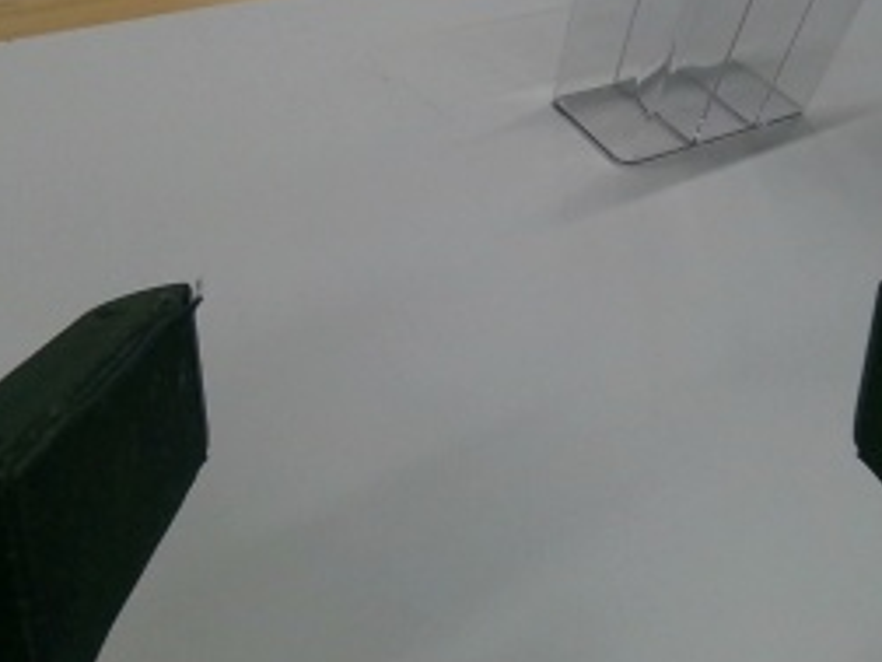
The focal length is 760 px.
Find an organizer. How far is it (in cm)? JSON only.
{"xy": [708, 12], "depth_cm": 29.4}
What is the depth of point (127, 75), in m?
0.349
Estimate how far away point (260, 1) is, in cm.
41.2
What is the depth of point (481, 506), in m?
0.216
